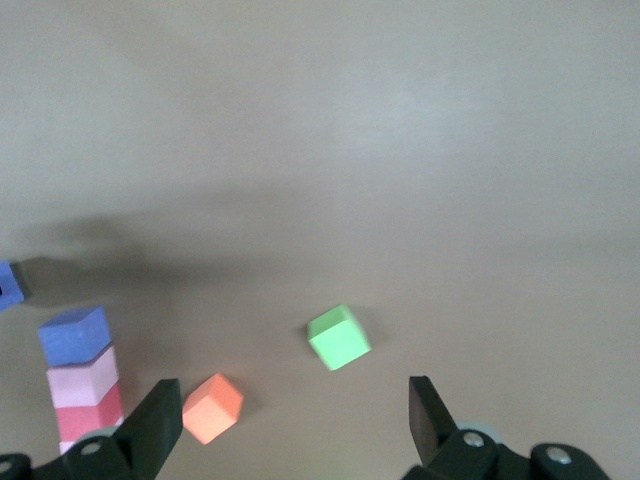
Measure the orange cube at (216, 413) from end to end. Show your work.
Physical span ~ 7.7 cm
Edges: (194, 391), (229, 427)
Span in the image = sqrt((229 - 194)**2 + (427 - 391)**2) = 50 px
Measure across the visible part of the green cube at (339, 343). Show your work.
Physical span ~ 7.9 cm
Edges: (323, 314), (350, 361)
Span in the image = sqrt((350 - 323)**2 + (361 - 314)**2) = 54 px
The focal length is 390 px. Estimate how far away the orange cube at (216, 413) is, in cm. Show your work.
Distance = focal length * physical span / span in the image = 390 * 7.7 / 50 = 60.1 cm
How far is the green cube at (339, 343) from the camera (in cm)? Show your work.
Distance = focal length * physical span / span in the image = 390 * 7.9 / 54 = 57.1 cm
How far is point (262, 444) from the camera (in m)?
0.642
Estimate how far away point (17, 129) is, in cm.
51.4
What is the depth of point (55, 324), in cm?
52.3
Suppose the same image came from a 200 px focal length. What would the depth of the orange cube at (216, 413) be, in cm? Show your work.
Distance = focal length * physical span / span in the image = 200 * 7.7 / 50 = 30.8 cm
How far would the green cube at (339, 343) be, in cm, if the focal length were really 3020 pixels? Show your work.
Distance = focal length * physical span / span in the image = 3020 * 7.9 / 54 = 441.8 cm
